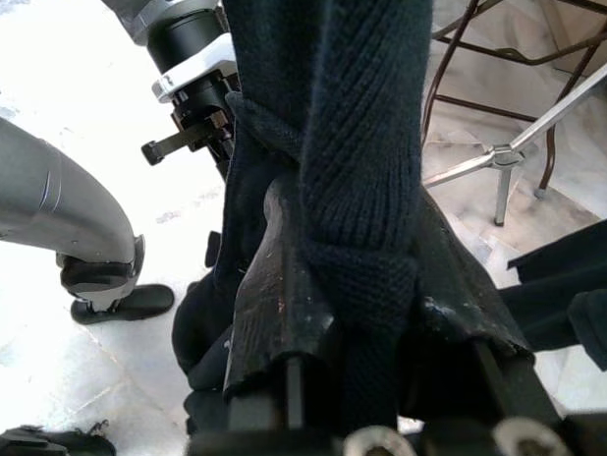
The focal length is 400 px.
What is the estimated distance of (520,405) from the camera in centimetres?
7.1

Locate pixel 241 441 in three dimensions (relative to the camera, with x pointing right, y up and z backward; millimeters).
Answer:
(-10, -35, -65)

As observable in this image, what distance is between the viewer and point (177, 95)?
231mm

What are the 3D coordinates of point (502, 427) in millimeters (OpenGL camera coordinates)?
(33, -33, -64)

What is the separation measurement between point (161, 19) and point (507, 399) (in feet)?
0.815

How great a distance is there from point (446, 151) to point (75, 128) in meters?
1.015

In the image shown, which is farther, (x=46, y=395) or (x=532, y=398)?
(x=46, y=395)

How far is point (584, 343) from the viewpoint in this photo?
52.0 cm

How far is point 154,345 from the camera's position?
31.36 inches

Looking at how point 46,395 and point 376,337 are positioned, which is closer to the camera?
point 376,337

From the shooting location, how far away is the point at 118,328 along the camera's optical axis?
78.6 centimetres

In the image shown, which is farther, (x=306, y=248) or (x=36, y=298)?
(x=36, y=298)

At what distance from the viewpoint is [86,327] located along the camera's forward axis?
770 millimetres

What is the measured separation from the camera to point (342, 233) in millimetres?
58

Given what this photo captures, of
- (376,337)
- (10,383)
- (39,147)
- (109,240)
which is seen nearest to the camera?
(376,337)

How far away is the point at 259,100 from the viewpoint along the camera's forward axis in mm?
92

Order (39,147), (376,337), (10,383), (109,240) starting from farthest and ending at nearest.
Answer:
(10,383)
(109,240)
(39,147)
(376,337)

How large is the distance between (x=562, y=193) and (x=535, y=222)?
0.187 m

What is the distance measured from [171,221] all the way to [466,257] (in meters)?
0.895

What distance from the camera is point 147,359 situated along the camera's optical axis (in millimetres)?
785

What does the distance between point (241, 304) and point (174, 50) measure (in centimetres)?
21.6

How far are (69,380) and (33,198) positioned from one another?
22.73 inches

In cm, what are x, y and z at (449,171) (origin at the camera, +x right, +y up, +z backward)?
(34.1, 13.2, -90.9)
